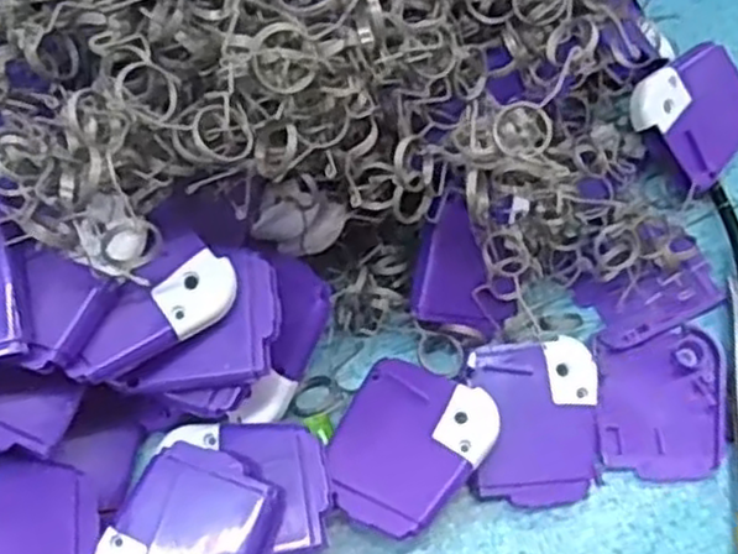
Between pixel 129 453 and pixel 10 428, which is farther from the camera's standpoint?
pixel 129 453

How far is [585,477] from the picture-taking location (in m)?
0.340

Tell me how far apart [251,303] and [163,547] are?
0.285ft

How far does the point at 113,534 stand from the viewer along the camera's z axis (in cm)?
30.3

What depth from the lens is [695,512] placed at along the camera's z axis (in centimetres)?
34.5

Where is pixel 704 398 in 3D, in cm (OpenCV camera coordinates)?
(13.3, 4.8, 35.9)

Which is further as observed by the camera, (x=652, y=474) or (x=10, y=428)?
(x=652, y=474)

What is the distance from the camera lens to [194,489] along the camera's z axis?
305 millimetres

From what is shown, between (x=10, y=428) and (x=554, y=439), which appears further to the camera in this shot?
(x=554, y=439)

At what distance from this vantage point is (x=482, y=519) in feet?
1.122

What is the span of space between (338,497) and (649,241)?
6.41 inches

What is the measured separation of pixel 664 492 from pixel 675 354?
0.056m

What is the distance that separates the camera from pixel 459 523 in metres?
0.341

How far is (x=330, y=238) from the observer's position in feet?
1.147

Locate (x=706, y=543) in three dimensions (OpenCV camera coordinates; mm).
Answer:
(127, 100, 341)

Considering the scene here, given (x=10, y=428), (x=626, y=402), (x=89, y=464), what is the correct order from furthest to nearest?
(x=626, y=402)
(x=89, y=464)
(x=10, y=428)

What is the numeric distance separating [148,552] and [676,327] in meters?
0.225

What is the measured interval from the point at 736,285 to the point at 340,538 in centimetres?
19.3

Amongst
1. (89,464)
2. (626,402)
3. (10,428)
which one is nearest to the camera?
(10,428)

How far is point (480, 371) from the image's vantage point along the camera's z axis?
348 mm

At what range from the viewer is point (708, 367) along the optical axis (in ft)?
1.191

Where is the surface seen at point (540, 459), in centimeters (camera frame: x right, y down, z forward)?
(6.5, 6.9, 34.3)

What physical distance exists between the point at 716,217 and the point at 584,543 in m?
0.155
